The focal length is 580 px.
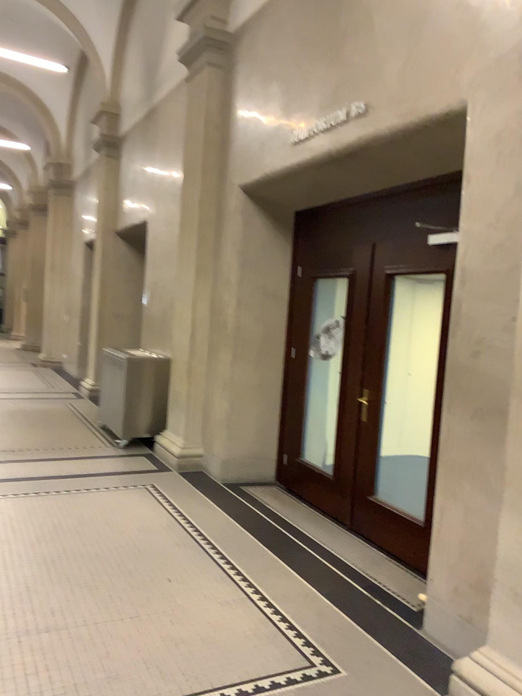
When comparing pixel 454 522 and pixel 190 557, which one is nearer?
pixel 454 522

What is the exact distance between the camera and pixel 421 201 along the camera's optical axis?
3.94 meters

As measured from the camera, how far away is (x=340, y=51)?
3.94m

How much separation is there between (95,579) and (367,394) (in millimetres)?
2238

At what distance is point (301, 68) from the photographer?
4.39m

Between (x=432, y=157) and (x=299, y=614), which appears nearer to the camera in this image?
(x=299, y=614)

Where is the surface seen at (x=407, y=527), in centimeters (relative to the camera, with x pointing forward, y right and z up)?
(395, 101, -127)

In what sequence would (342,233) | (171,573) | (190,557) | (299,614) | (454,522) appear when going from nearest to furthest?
1. (454,522)
2. (299,614)
3. (171,573)
4. (190,557)
5. (342,233)

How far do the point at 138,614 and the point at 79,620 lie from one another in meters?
0.29

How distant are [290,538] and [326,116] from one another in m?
2.99

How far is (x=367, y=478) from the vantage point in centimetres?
436

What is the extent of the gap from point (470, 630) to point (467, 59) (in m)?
2.79

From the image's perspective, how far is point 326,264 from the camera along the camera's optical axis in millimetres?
4945

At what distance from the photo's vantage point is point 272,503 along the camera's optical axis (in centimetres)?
486

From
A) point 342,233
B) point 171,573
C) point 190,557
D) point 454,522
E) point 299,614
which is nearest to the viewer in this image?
point 454,522

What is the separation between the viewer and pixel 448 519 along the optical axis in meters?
2.86

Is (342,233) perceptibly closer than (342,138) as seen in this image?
No

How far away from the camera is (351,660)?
8.94ft

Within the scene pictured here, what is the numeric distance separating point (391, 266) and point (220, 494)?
2.40 m

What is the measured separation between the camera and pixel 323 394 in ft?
16.2

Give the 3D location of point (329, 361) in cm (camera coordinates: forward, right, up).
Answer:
(489, 58, -18)

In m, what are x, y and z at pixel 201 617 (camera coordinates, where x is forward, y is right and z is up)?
(2.99, -0.30, -1.42)

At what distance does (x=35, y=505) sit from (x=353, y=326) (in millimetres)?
2764
